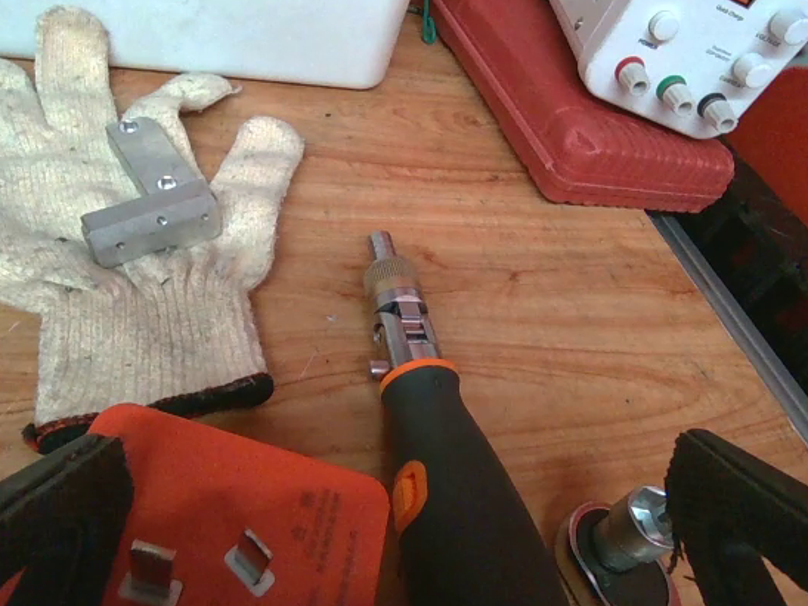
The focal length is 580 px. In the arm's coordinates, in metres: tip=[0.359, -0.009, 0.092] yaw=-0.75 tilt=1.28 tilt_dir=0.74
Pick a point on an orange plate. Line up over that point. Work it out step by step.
Orange plate: at (220, 531)
Spot straight below the gripper: (369, 512)
Offset right in the image ≈ -0.026 m
Offset up in the image ≈ -0.007 m
Image right, in the arm's axes = (cos(yaw), sin(yaw)) = (cos(-0.75), sin(-0.75)) = (0.732, -0.682)
Image up, in the arm's axes = (-sin(yaw), cos(yaw)) = (0.682, 0.732)
Move = offset right × image right + offset up × image up = -0.026 × (0.732, -0.682) + (-0.007) × (0.682, 0.732) = (-0.024, 0.013) m
Goal = tip + move = (0.359, -0.009) + (-0.024, 0.013) = (0.335, 0.004) m
Distance to move = √((-0.024)² + 0.013²) = 0.027 m
Lined up already (within 0.02 m)? 0.027 ≥ 0.02, so no
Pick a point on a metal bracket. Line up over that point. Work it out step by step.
Metal bracket: at (146, 198)
Spot straight below the gripper: (369, 512)
Offset right in the image ≈ -0.079 m
Offset up in the image ≈ 0.116 m
Image right, in the arm's axes = (cos(yaw), sin(yaw)) = (cos(-0.75), sin(-0.75)) = (0.732, -0.682)
Image up, in the arm's axes = (-sin(yaw), cos(yaw)) = (0.682, 0.732)
Move = offset right × image right + offset up × image up = -0.079 × (0.732, -0.682) + 0.116 × (0.682, 0.732) = (0.021, 0.139) m
Goal = tip + move = (0.359, -0.009) + (0.021, 0.139) = (0.380, 0.130) m
Distance to move = √(0.021² + 0.139²) = 0.141 m
Lined up already (within 0.02 m)? 0.141 ≥ 0.02, so no
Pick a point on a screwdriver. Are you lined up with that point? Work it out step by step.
Screwdriver: at (449, 487)
Spot straight below the gripper: (369, 512)
Offset right in the image ≈ 0.025 m
Offset up in the image ≈ 0.020 m
Image right, in the arm's axes = (cos(yaw), sin(yaw)) = (cos(-0.75), sin(-0.75)) = (0.732, -0.682)
Image up, in the arm's axes = (-sin(yaw), cos(yaw)) = (0.682, 0.732)
Move = offset right × image right + offset up × image up = 0.025 × (0.732, -0.682) + 0.020 × (0.682, 0.732) = (0.032, -0.002) m
Goal = tip + move = (0.359, -0.009) + (0.032, -0.002) = (0.391, -0.011) m
Distance to move = √(0.032² + (-0.002)²) = 0.032 m
Lined up (within 0.02 m)? 0.032 ≥ 0.02, so no
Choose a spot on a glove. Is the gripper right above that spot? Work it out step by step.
Glove: at (46, 213)
Spot straight below the gripper: (369, 512)
Offset right in the image ≈ -0.117 m
Offset up in the image ≈ 0.117 m
Image right, in the arm's axes = (cos(yaw), sin(yaw)) = (cos(-0.75), sin(-0.75)) = (0.732, -0.682)
Image up, in the arm's axes = (-sin(yaw), cos(yaw)) = (0.682, 0.732)
Move = offset right × image right + offset up × image up = -0.117 × (0.732, -0.682) + 0.117 × (0.682, 0.732) = (-0.006, 0.165) m
Goal = tip + move = (0.359, -0.009) + (-0.006, 0.165) = (0.353, 0.156) m
Distance to move = √((-0.006)² + 0.165²) = 0.165 m
Lined up (within 0.02 m)? 0.165 ≥ 0.02, so no
